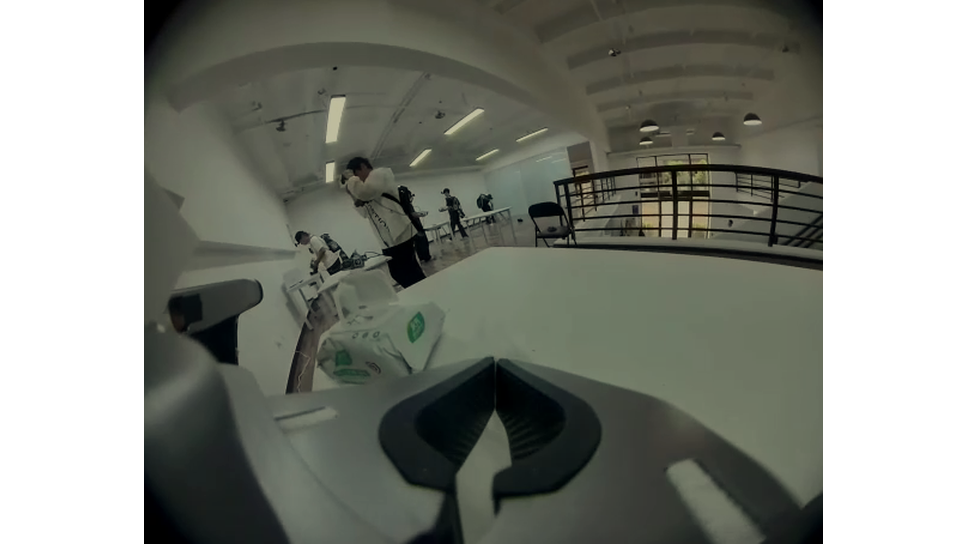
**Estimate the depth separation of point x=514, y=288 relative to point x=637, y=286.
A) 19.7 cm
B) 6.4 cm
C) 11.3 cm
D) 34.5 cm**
C

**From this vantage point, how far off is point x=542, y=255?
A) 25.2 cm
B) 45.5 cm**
B

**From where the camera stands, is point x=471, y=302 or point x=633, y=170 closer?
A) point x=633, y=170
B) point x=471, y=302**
B

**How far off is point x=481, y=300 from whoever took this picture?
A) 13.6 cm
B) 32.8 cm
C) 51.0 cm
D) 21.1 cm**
B

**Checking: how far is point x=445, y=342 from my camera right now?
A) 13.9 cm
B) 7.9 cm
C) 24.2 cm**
C

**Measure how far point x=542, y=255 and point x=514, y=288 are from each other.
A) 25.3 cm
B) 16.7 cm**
B

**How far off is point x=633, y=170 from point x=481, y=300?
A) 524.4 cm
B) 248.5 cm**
B

